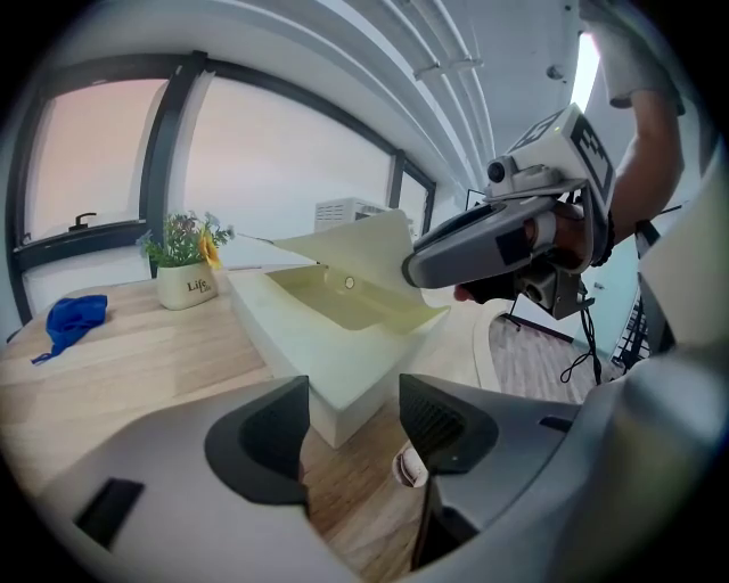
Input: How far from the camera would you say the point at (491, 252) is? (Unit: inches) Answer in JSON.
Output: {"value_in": 3.1}
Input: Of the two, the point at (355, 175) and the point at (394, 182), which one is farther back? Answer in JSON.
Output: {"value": "point at (394, 182)"}
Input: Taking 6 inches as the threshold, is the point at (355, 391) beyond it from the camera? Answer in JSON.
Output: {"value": false}
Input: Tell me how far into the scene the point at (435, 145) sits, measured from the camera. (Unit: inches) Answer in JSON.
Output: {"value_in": 51.0}
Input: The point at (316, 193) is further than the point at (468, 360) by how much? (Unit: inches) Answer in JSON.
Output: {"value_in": 30.7}
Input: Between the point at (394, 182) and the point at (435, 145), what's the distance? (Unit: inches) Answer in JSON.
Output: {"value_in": 23.7}
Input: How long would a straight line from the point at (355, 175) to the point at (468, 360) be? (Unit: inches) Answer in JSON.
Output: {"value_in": 55.0}
